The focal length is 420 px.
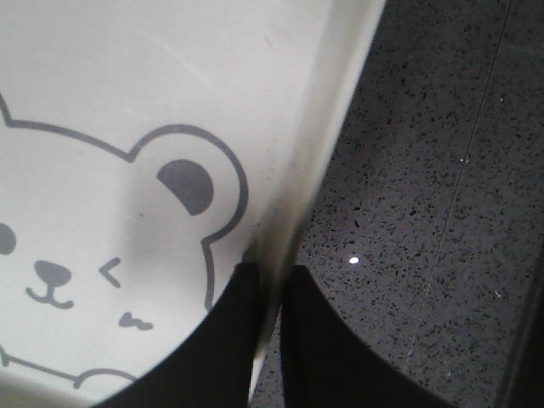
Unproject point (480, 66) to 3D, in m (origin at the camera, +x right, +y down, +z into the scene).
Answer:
(0.114, -0.066, 0.233)

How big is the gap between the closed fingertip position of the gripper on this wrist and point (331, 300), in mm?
135

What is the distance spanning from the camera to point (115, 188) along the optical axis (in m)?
0.124

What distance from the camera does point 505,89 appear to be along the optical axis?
233 mm

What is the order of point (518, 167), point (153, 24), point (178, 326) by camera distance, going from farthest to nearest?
point (518, 167)
point (178, 326)
point (153, 24)

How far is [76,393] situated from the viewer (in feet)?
0.482

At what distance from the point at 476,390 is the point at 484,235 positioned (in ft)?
0.287

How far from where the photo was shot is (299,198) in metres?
0.124

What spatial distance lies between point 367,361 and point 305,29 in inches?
3.26

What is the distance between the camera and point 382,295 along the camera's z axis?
0.242 m

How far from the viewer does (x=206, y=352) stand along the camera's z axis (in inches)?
2.93

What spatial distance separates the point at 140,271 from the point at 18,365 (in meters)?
0.061

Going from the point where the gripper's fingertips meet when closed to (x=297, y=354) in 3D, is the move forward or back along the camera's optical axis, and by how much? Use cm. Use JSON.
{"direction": "back", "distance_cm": 4.1}

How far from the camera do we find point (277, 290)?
11.8 cm

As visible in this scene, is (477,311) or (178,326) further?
(477,311)

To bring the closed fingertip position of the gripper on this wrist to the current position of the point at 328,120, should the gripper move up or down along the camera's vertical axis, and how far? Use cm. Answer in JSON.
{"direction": "up", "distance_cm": 5.1}

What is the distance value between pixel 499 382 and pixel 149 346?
7.96 inches

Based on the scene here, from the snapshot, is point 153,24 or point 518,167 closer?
point 153,24

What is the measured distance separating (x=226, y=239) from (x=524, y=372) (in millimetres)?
208

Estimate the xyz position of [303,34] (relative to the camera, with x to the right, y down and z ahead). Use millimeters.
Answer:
(9, -41, 114)

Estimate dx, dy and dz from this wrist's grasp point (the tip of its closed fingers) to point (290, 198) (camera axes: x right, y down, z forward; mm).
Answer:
(5, -27, 2)

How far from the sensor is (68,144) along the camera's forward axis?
0.397ft

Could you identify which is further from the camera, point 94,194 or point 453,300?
point 453,300

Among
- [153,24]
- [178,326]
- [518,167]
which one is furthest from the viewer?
[518,167]

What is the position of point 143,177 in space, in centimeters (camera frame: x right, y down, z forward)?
(-3.7, -0.3, 12.2)

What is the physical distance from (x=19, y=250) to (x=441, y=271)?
204 mm

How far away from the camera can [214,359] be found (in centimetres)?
7.2
